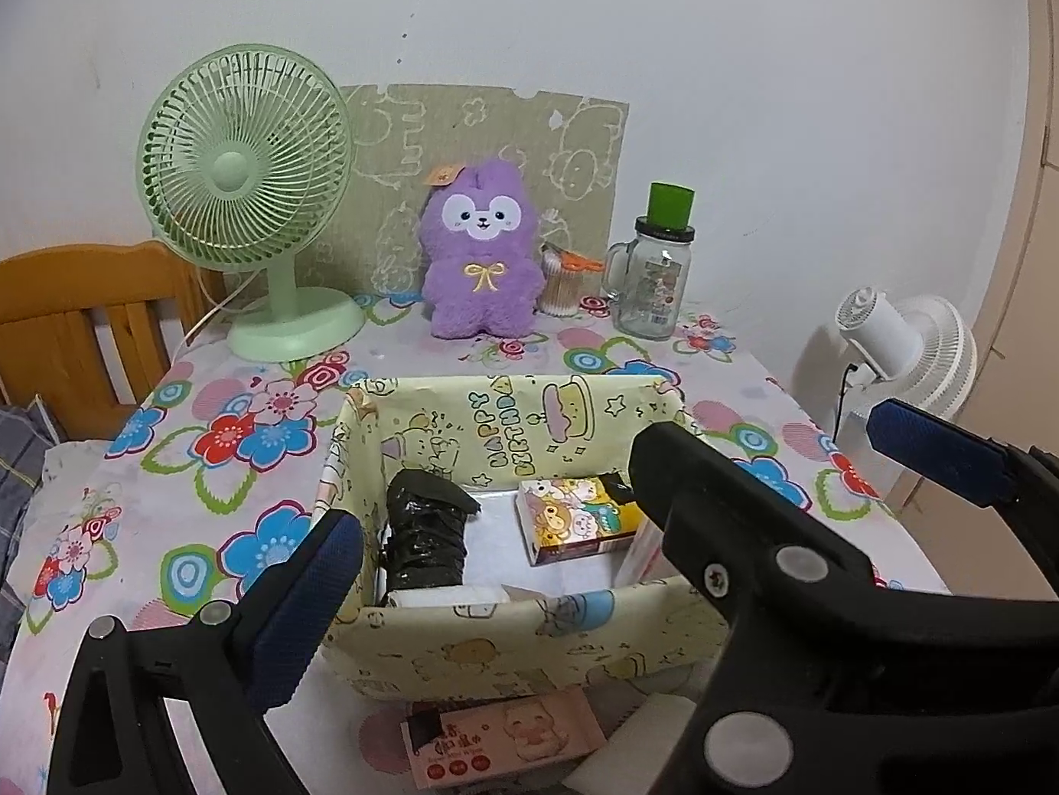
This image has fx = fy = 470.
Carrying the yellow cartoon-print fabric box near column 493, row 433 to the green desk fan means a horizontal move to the left in the frame.
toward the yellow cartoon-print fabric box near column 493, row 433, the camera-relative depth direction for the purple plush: closer
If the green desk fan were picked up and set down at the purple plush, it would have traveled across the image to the right.
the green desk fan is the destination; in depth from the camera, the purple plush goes closer
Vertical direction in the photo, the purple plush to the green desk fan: up.
